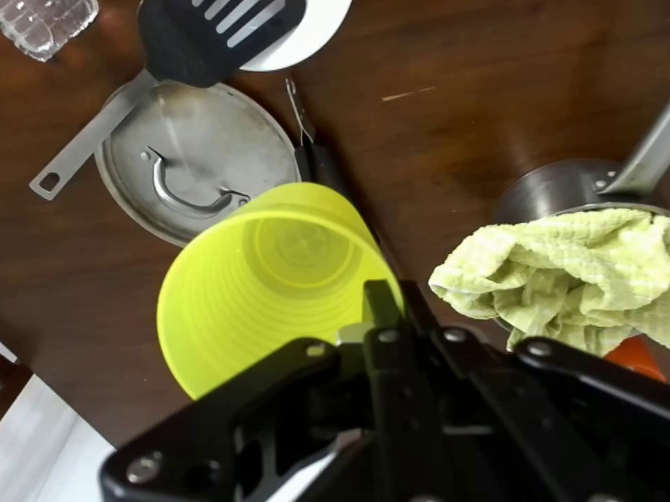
Operator: What is the true 3D distance from the black spatula near (x=199, y=49) to the green cloth near (x=590, y=272)?
Robot: 28.9 cm
Operator: What is the true 3D distance from the yellow cup near (x=262, y=279) to the metal lid near (x=213, y=132)?
Robot: 23.6 cm
Operator: What is the true 3D distance from the spot at pixel (x=165, y=178) to the spot at pixel (x=444, y=394)?
Robot: 36.8 cm
Operator: What is the true 3D distance from the spot at pixel (x=506, y=403) to the spot at pixel (x=550, y=238)?
Robot: 27.4 cm
Operator: What is the true 3D distance from the spot at pixel (x=183, y=52) to the spot at pixel (x=610, y=318)?
Robot: 35.6 cm
